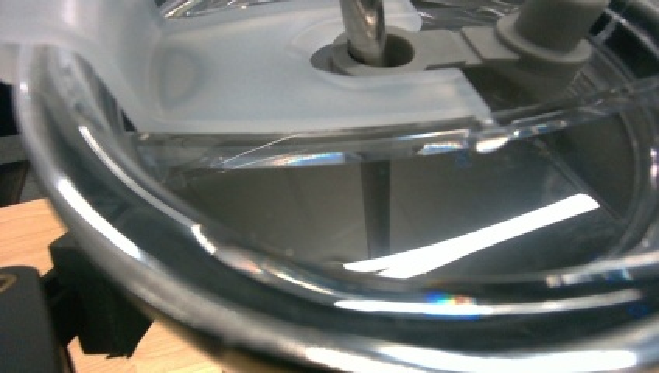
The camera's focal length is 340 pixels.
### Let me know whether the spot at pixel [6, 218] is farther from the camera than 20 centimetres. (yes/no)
yes

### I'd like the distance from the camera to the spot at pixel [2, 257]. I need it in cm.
Roughly 31.1 centimetres from the viewpoint.

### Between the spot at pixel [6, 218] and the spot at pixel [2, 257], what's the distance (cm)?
approx 4.9 centimetres

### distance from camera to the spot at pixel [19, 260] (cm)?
31.0 centimetres from the camera.

